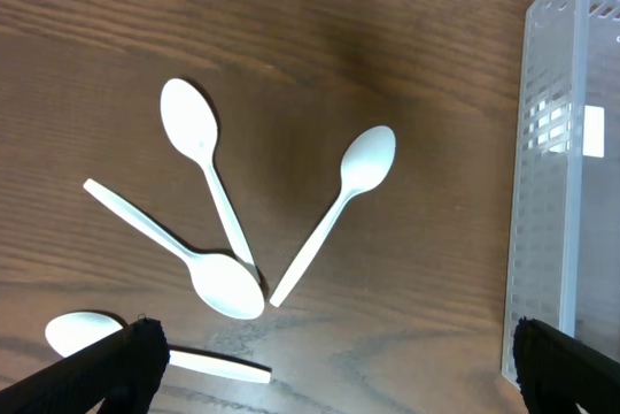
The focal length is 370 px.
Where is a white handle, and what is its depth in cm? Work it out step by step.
Position in the image: (115, 202)
Opposite edges: (86, 182), (188, 257)
Span in pixels = √((188 − 86)² + (257 − 182)²) = 127 px
Real span ≈ 9.8 cm
Depth = focal length × real span / span in pixels = 370 × 9.8 / 127 = 28.6 cm
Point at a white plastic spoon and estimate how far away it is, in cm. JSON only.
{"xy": [367, 161], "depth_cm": 30.3}
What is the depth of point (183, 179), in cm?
29.2
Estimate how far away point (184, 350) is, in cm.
28.0
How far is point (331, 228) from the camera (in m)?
0.30
